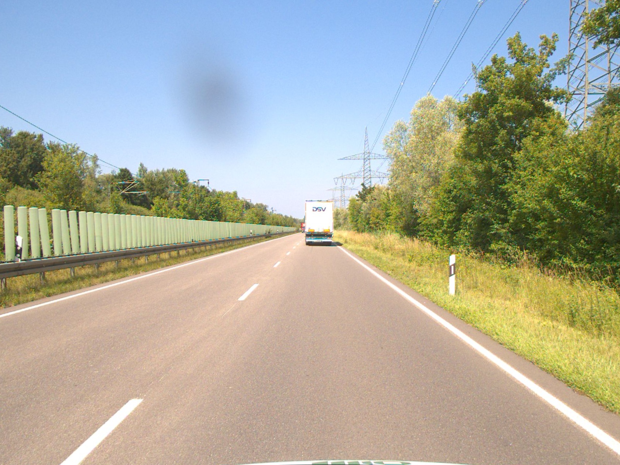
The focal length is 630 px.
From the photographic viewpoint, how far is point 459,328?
32.4ft

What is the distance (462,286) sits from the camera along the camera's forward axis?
16.8m

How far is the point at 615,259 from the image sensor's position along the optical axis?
15.9 meters

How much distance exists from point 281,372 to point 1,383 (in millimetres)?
2775

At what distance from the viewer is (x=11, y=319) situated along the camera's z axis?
1091 cm

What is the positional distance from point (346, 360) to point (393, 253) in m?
28.3

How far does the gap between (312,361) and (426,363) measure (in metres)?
1.32

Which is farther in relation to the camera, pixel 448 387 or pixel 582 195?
pixel 582 195

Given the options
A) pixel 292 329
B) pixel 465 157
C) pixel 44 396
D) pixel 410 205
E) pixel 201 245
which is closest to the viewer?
pixel 44 396

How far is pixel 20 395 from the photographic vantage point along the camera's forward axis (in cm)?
594

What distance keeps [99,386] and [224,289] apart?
10024 mm

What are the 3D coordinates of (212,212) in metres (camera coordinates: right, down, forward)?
(-9.13, -1.80, 58.85)

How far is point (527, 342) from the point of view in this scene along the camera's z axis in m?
8.17

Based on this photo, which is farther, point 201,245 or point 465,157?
point 201,245

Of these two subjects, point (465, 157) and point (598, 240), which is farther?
point (465, 157)

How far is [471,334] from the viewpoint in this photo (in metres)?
9.32

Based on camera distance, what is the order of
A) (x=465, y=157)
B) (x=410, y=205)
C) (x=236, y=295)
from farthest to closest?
(x=410, y=205) > (x=465, y=157) > (x=236, y=295)

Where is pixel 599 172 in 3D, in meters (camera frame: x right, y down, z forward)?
(7.79, -1.55, 16.62)

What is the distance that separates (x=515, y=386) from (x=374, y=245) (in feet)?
134

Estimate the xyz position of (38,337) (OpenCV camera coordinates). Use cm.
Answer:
(-386, 142, 905)

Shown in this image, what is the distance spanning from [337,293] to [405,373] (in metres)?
8.34

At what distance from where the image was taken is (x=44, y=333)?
9.33 meters

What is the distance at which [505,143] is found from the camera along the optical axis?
23924 mm
